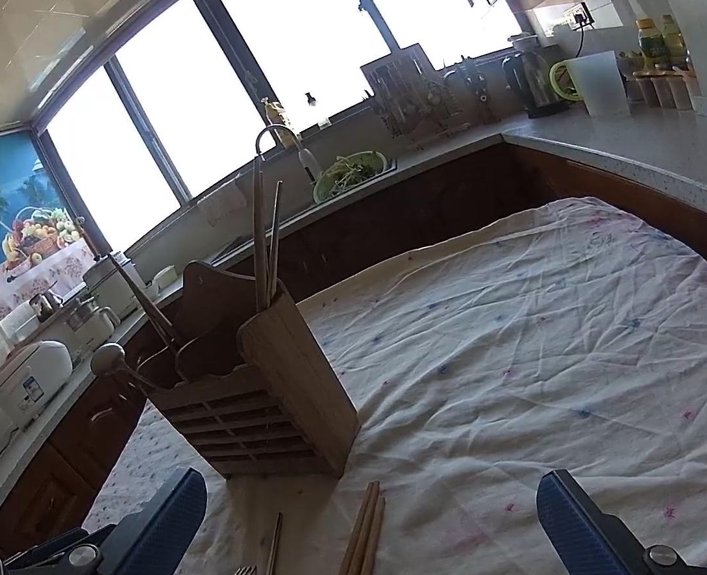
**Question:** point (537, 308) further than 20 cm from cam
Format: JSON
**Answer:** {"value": true}

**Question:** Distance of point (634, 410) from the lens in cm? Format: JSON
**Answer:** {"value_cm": 19.8}

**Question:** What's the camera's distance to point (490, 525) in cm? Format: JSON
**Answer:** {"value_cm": 18.8}

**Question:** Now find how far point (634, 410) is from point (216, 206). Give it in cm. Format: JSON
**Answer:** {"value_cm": 191.3}

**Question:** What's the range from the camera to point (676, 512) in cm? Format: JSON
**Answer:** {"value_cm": 12.8}

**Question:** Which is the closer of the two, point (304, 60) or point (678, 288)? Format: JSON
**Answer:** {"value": "point (678, 288)"}

